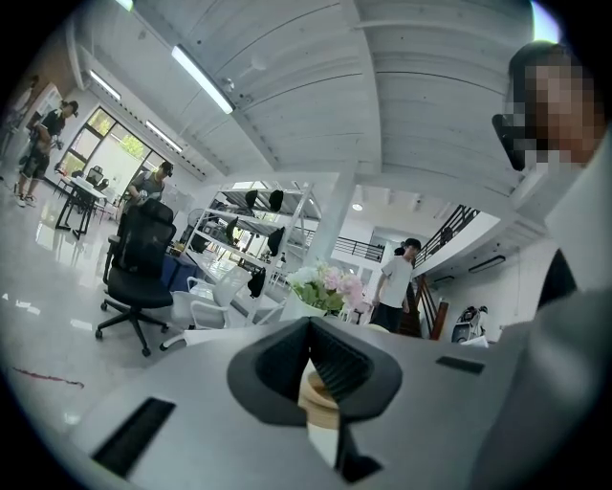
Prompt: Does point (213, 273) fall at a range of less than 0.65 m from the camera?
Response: No

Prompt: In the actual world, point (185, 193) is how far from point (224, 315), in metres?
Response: Roughly 4.91 m

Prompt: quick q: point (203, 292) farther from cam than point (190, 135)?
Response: No

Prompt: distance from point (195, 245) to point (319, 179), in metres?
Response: Roughly 2.50 m

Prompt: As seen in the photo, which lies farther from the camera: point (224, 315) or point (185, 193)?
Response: Point (185, 193)

